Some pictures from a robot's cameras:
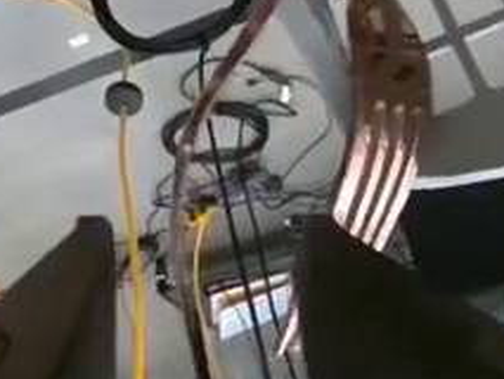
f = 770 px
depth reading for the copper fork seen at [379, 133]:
5.4in.
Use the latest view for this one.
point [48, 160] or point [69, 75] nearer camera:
Point [69, 75].
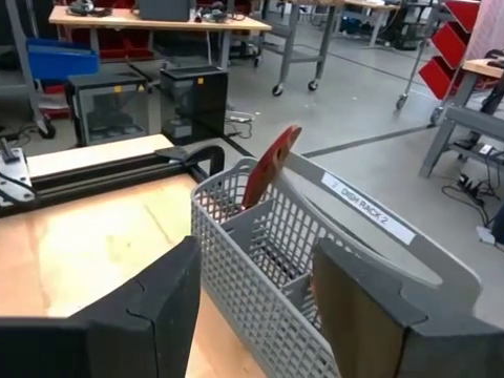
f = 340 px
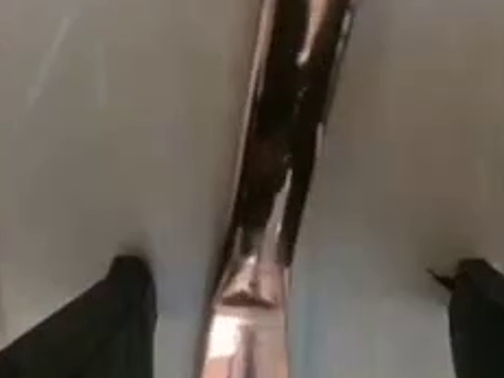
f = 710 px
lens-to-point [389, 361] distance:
4.7in.
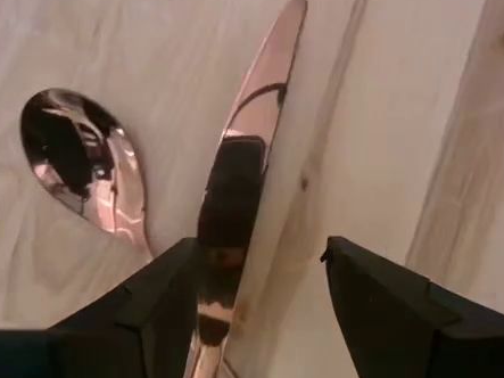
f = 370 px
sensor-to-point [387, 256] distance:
5.6in.
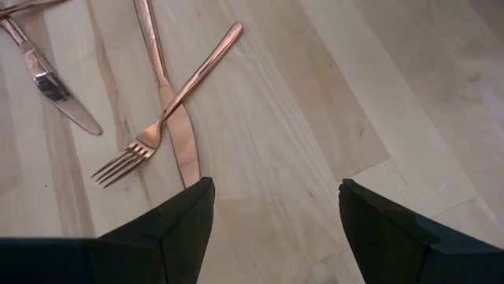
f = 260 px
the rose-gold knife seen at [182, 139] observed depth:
8.3in.
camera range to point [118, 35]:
9.6in.
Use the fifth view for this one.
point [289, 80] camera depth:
8.7in.
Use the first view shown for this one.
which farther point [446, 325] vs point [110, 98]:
Point [110, 98].
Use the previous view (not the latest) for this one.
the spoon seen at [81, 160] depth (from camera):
4.9in.
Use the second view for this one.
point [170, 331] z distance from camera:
2.6in.
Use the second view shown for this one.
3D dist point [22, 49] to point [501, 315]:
120.5in.
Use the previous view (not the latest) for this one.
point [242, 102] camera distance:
5.2in.
